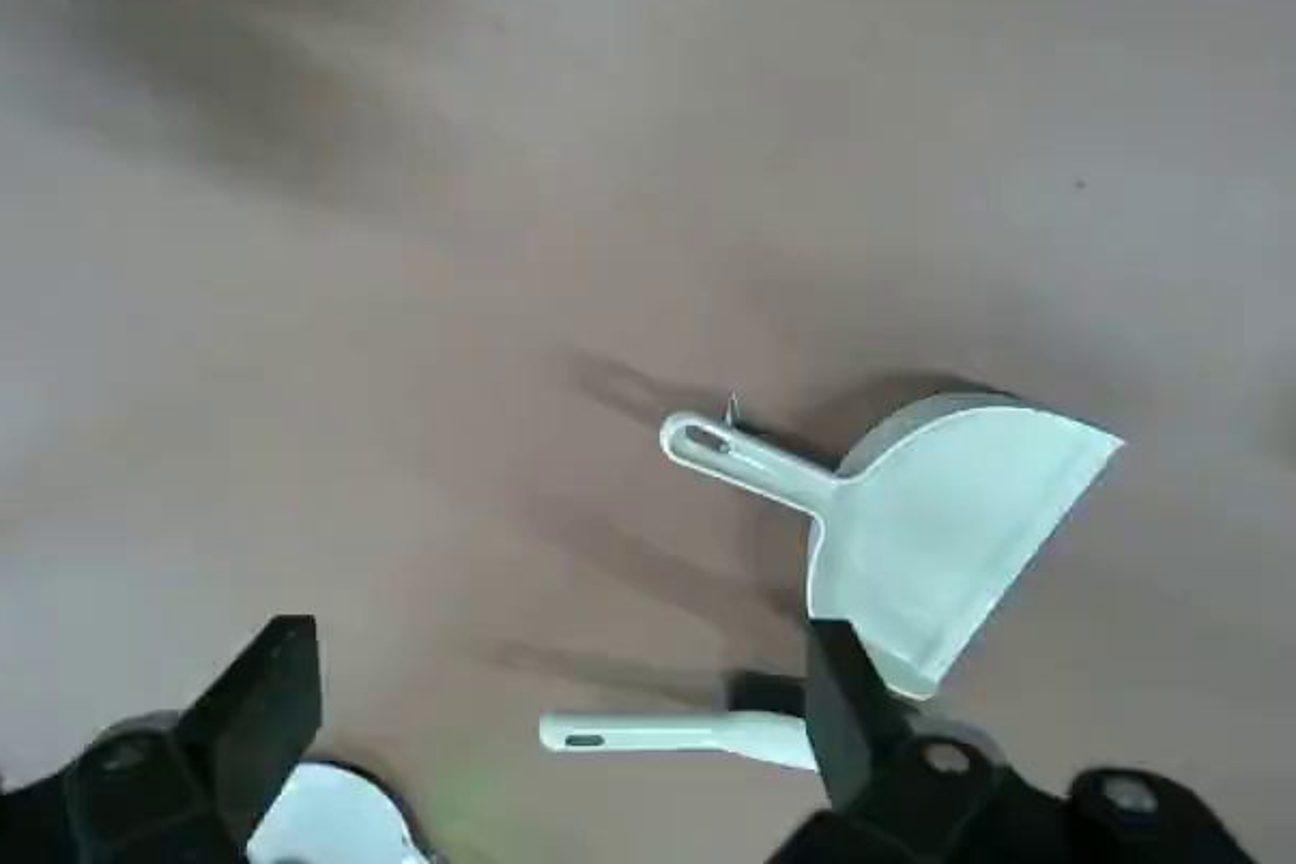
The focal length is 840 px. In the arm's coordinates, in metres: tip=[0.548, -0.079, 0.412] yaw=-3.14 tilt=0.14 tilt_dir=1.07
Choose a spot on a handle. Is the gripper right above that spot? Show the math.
Handle: at (733, 456)
Where the gripper would land: (652, 281)
Gap right in the picture ≈ 0.055 m
Gap up in the picture ≈ -0.105 m
Picture right, in the arm's axes = (cos(yaw), sin(yaw)) = (cos(-3.14), sin(-3.14)) = (-1.000, -0.002)
Picture up, in the arm's axes = (-sin(yaw), cos(yaw)) = (0.002, -1.000)
Move = gap right × picture right + gap up × picture up = 0.055 × (-1.000, -0.002) + (-0.105) × (0.002, -1.000) = (-0.055, 0.105) m
New position = tip + move = (0.548, -0.079) + (-0.055, 0.105) = (0.493, 0.026) m
Length of the move = √((-0.055)² + 0.105²) = 0.119 m
Lined up (within 0.02 m)? 0.119 ≥ 0.02, so no
